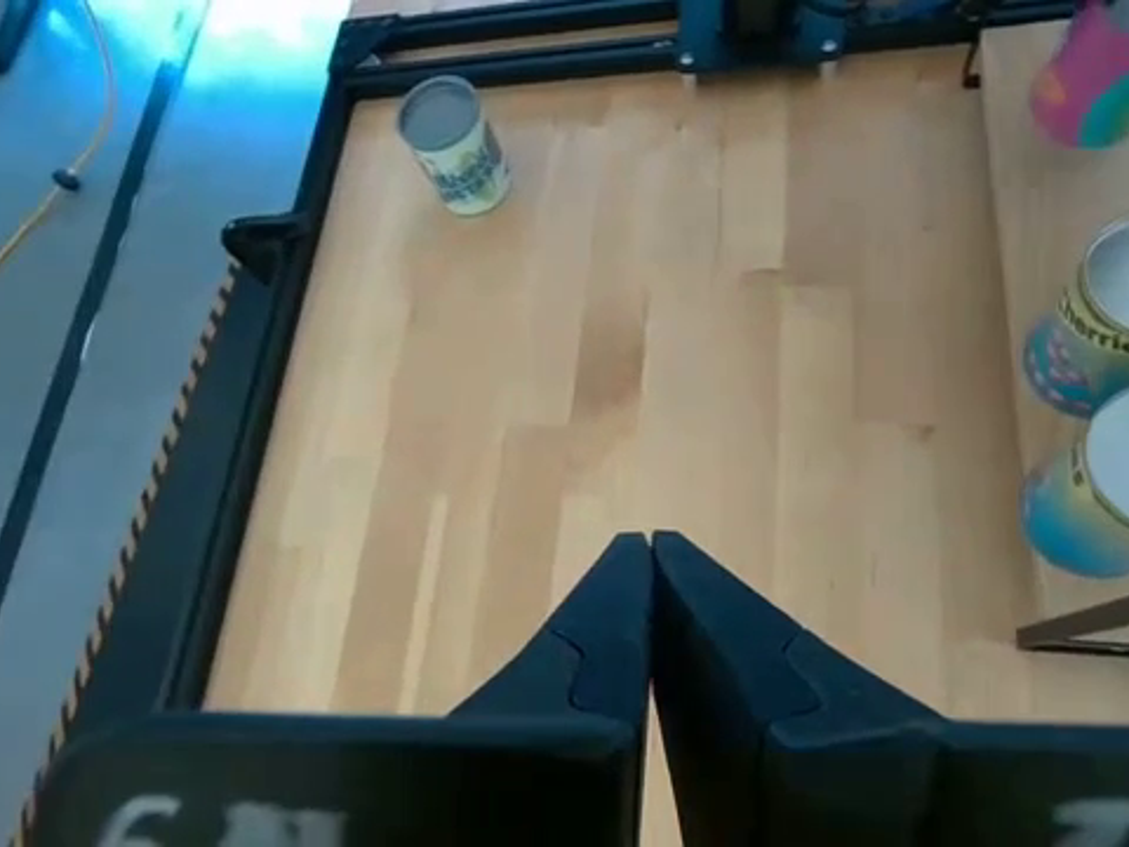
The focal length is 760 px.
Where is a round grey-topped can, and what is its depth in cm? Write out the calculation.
Pixel: (448, 132)
Edge pixels: (419, 83), (495, 202)
Span in pixels = sqrt((495 - 419)^2 + (202 - 83)^2) = 141 px
Actual span: about 10.2 cm
Distance = focal length * actual span / span in pixels = 760 * 10.2 / 141 = 55.0 cm
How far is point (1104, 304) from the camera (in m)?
0.335
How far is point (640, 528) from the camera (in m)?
0.498
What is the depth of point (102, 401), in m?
1.779
